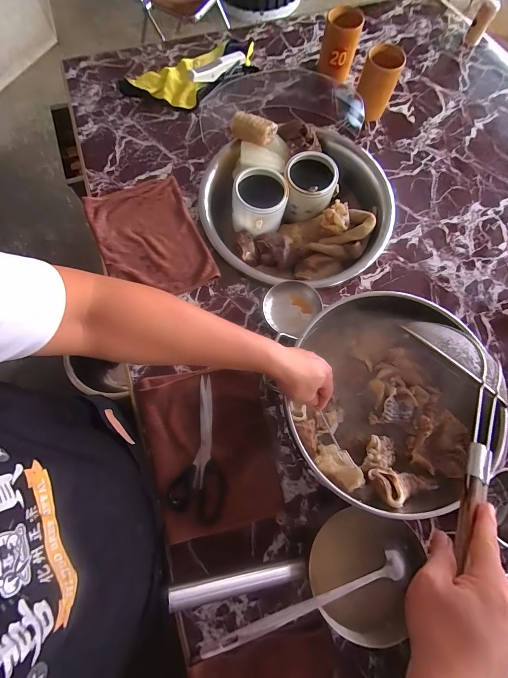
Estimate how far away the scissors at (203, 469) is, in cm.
56.7
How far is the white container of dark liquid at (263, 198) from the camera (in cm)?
75.3
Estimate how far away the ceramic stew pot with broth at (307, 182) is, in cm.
78.0
